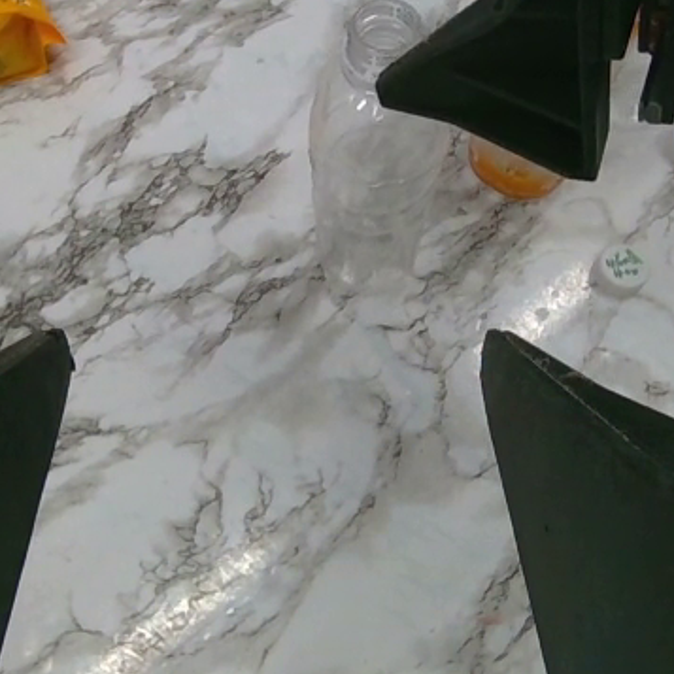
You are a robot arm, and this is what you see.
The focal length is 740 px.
What's the white cap at (x=620, y=274)'s width? No need to be exact.

The real-world width of the white cap at (x=620, y=274) is close to 3cm.

What distance separates the white cap at (x=620, y=274) from the camera? No need to be exact.

Seen from the camera, the white cap at (x=620, y=274) lies at a depth of 44cm.

